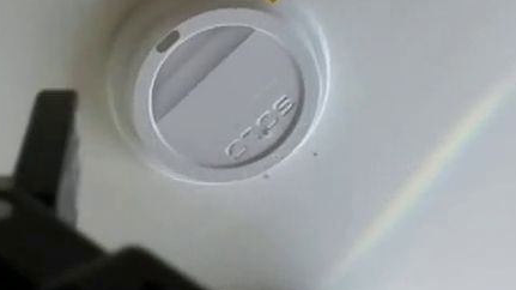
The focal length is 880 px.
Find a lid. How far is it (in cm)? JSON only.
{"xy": [218, 85], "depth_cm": 35.6}
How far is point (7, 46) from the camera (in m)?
0.345
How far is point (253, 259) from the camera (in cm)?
39.1
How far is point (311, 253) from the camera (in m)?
0.394
